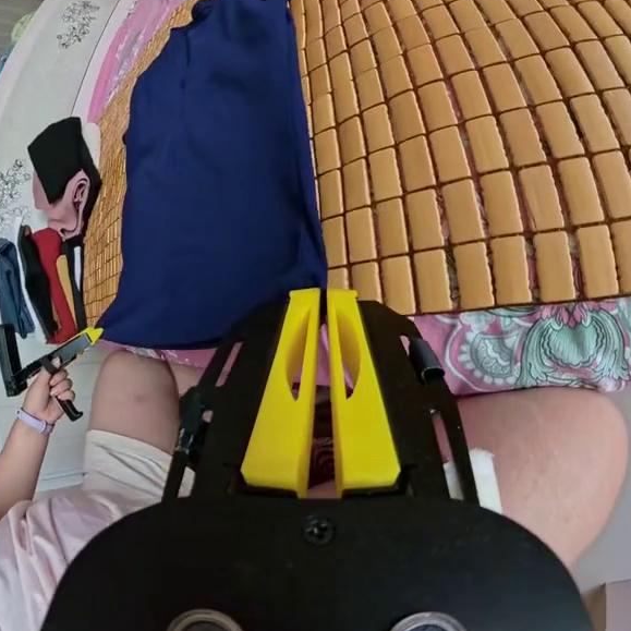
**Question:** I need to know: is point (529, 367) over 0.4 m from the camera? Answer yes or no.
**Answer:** no

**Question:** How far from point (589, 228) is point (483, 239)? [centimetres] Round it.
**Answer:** 7

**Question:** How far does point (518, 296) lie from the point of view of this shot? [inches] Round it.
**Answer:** 6

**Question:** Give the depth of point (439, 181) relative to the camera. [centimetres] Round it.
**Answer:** 18

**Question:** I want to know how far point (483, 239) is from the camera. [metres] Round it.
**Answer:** 0.17

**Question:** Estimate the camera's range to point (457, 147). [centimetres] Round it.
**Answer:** 17

